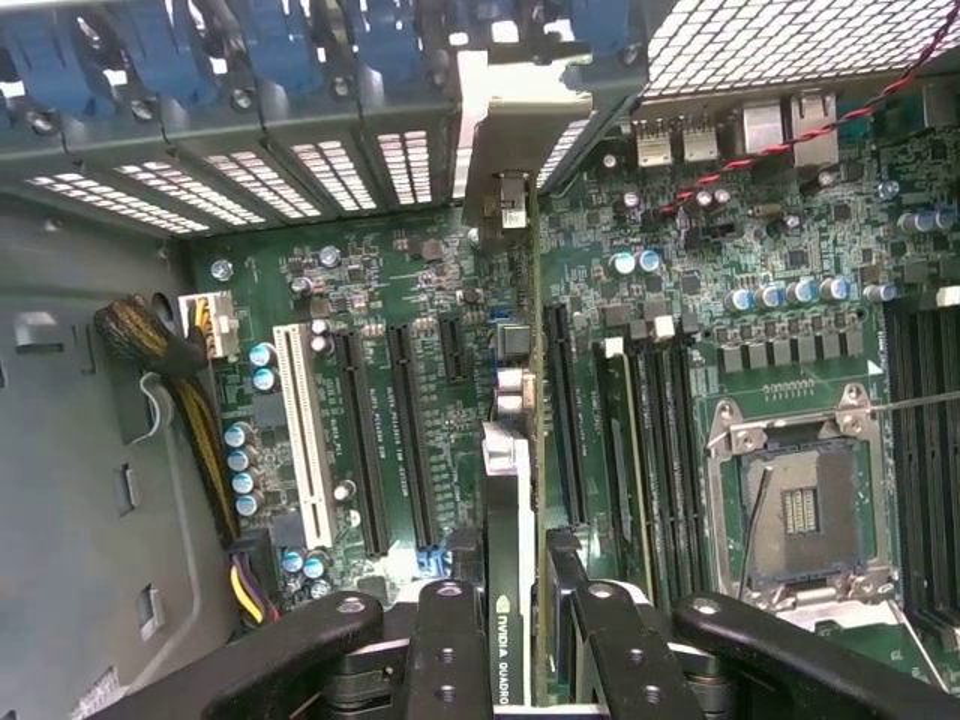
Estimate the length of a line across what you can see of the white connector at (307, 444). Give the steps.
Physical size ≈ 8.5 cm
Opposite edges: (290, 325), (323, 547)
Size in the image = √((323 - 290)² + (547 - 325)²) = 224 px
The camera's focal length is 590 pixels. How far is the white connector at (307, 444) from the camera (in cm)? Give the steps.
Distance = focal length × physical size / size in the image = 590 × 8.5 / 224 = 22.4 cm
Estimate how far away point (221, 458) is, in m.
0.227
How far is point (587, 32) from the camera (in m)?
0.116
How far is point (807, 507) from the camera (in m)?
0.249
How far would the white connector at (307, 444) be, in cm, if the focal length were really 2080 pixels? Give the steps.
Distance = focal length × physical size / size in the image = 2080 × 8.5 / 224 = 78.9 cm
